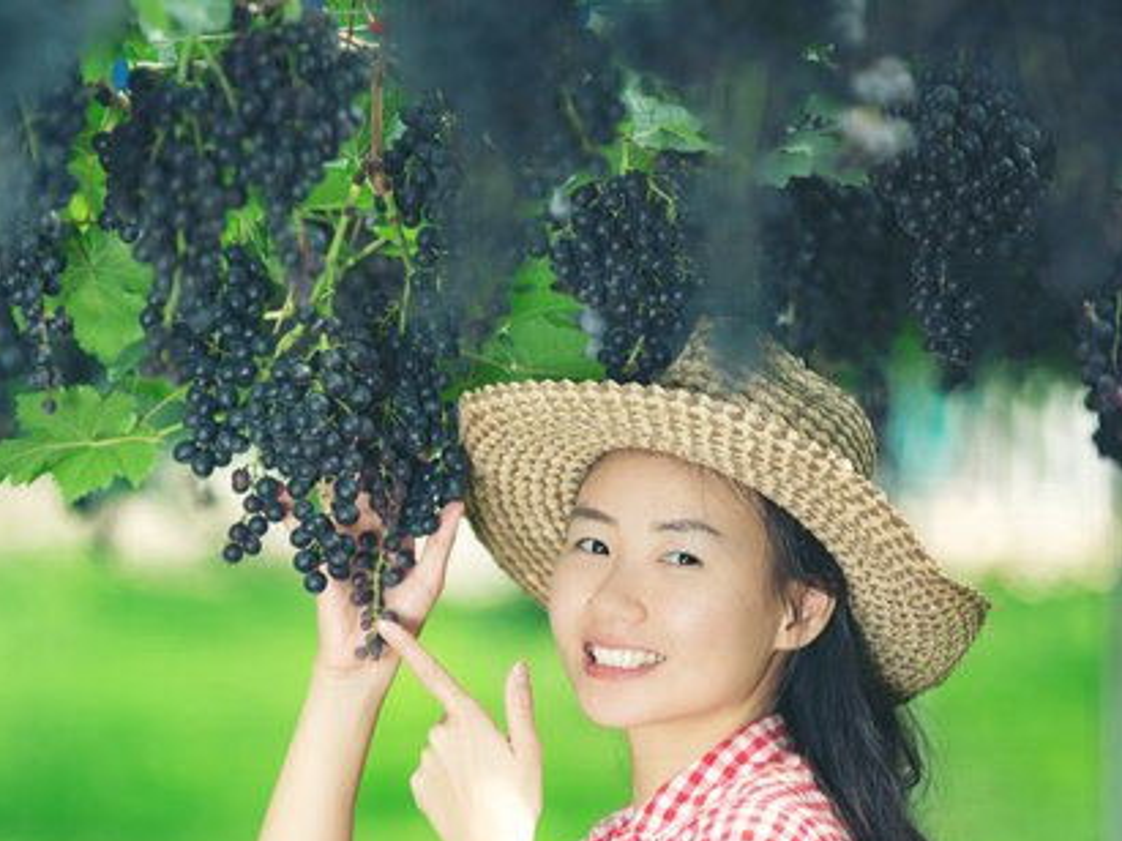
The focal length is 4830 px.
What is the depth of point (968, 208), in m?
2.827
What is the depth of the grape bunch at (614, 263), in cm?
292.7
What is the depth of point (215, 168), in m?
2.656
